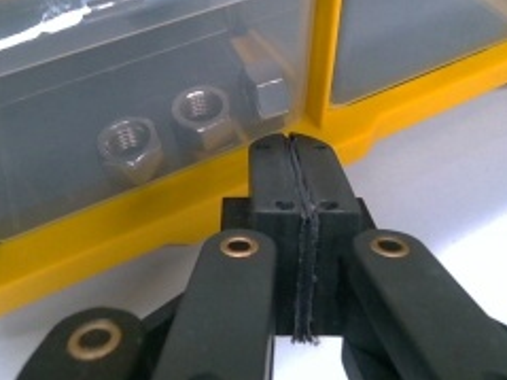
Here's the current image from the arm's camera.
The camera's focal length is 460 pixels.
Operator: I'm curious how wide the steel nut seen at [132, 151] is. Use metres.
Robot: 0.017 metres
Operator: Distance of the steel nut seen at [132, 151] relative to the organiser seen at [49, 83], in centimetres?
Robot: 3.8 centimetres
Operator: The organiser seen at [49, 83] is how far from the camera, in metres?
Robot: 0.111 metres
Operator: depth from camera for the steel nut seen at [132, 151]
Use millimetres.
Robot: 143 millimetres
